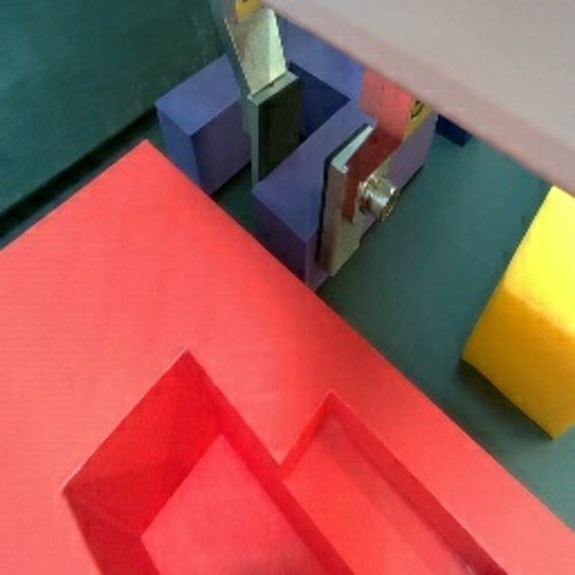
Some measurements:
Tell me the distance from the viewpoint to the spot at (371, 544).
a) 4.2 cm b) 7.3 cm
b
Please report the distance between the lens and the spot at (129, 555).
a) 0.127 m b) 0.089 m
b
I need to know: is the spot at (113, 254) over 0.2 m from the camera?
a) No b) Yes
a
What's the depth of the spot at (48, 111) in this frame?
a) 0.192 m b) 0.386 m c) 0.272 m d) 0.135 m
a
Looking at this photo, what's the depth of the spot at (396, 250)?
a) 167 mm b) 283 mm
a
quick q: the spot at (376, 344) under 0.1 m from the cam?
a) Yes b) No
b
